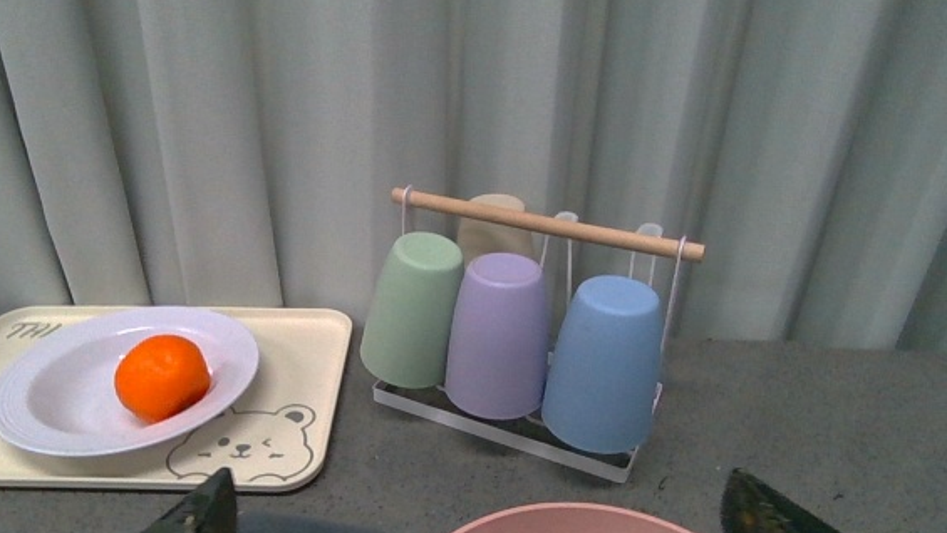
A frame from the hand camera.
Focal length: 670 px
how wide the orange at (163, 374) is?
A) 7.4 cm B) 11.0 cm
A
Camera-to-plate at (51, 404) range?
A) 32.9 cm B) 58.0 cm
B
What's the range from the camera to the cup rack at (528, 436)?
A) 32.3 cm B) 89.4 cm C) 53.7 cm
C
